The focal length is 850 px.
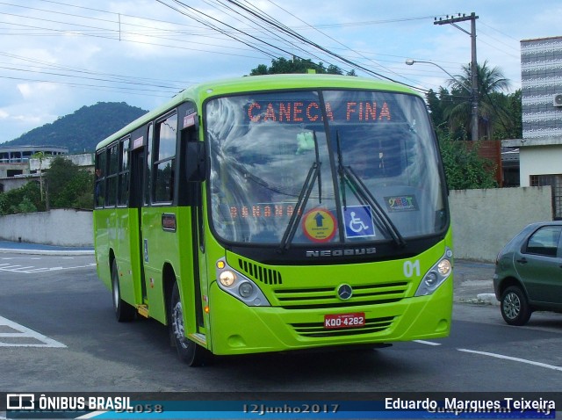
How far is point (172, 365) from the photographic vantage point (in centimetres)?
1002

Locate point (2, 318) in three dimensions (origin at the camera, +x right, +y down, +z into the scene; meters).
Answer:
(-5.09, 1.98, 15.53)

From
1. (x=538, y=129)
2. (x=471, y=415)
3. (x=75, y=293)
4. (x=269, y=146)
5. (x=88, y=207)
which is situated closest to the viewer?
(x=471, y=415)

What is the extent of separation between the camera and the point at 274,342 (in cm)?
800

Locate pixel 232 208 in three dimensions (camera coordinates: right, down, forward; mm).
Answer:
(-474, -13, 8281)

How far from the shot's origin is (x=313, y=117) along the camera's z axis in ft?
28.2

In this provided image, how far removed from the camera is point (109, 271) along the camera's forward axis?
15.4m

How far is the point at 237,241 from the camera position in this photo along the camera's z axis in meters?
8.13

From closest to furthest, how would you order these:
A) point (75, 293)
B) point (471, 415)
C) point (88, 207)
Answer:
1. point (471, 415)
2. point (75, 293)
3. point (88, 207)

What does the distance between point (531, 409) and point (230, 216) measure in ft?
10.7

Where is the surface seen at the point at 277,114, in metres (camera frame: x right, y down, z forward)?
(-0.03, -0.96, 8.57)

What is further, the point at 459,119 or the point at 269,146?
the point at 459,119

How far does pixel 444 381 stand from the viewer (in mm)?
8531

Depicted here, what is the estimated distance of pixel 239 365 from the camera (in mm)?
9836

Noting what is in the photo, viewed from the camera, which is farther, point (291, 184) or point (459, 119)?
point (459, 119)

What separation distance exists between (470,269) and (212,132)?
1617 cm

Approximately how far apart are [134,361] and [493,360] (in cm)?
430

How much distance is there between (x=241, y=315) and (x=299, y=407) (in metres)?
1.03

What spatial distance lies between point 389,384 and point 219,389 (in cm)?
169

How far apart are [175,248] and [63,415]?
2.53 metres

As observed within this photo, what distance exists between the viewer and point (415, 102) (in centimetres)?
915

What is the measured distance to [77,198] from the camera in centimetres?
5572

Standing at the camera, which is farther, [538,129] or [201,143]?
[538,129]
